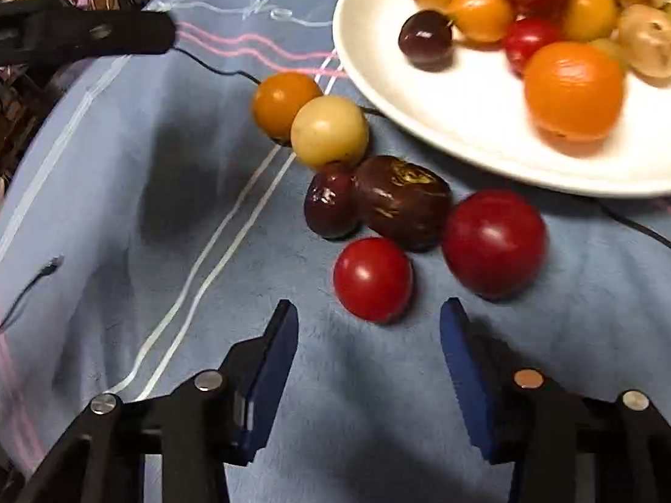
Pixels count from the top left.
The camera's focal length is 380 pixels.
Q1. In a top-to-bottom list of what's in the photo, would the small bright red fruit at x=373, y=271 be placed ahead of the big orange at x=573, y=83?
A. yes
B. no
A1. B

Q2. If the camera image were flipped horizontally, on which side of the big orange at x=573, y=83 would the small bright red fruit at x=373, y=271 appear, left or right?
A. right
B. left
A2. A

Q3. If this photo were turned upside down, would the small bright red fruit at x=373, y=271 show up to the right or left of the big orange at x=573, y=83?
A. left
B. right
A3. B

